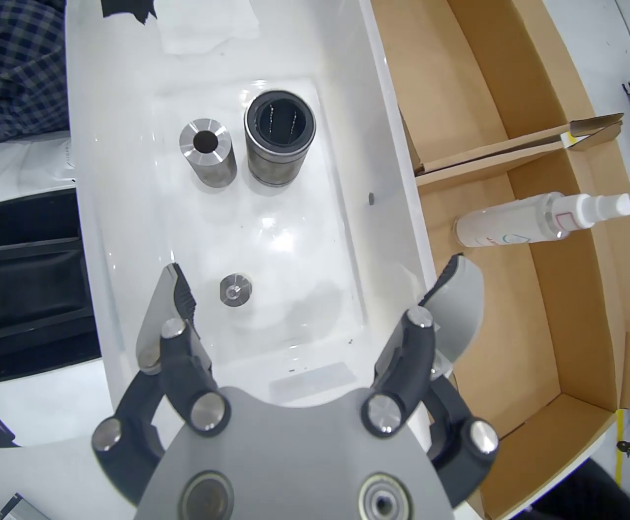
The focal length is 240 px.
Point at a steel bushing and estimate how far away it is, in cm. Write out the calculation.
Position in the image: (206, 152)
Edge pixels: (190, 165), (231, 139)
Apparent size = sqrt((231 - 190)**2 + (165 - 139)**2) = 49 px
Physical size ~ 3.6 cm
Depth = focal length * physical size / apparent size = 240 * 3.6 / 49 = 17.6 cm
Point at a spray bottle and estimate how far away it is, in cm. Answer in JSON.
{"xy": [522, 227], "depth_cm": 18.8}
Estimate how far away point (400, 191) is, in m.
0.157
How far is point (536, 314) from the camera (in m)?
0.277
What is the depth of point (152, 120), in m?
0.219
